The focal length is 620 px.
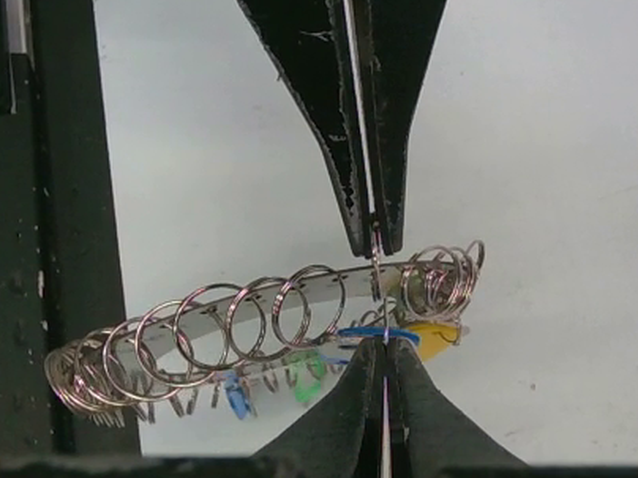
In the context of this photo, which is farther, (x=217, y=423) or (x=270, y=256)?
(x=270, y=256)

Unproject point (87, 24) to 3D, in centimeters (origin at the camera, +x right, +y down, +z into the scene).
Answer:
(-15.2, -14.2, 43.9)

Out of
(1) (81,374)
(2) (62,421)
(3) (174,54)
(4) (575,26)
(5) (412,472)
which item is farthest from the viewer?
(4) (575,26)

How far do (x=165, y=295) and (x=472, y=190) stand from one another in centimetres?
22.4

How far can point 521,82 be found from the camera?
19.05 inches

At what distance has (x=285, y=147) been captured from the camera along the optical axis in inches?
16.89

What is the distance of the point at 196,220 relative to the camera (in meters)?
0.40

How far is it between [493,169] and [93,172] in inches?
10.74

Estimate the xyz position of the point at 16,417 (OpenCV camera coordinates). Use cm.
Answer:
(-16.2, 9.7, 34.5)

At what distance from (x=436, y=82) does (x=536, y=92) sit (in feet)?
0.28

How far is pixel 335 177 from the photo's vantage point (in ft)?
0.49

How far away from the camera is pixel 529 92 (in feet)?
1.58

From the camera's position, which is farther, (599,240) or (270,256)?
(599,240)

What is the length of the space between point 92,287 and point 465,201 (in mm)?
251

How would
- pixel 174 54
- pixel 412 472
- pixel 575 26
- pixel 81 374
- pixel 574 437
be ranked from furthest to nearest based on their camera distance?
pixel 575 26 → pixel 174 54 → pixel 574 437 → pixel 81 374 → pixel 412 472

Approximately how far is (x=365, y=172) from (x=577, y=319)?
0.33 meters

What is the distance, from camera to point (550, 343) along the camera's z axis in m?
0.41

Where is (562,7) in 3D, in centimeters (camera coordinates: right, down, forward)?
(20.9, -19.9, 51.9)

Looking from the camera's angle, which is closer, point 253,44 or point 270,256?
point 270,256

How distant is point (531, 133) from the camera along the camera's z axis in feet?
1.54

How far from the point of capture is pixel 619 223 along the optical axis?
454 mm

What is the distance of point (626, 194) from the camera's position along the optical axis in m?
0.46

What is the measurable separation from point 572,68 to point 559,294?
0.651 ft
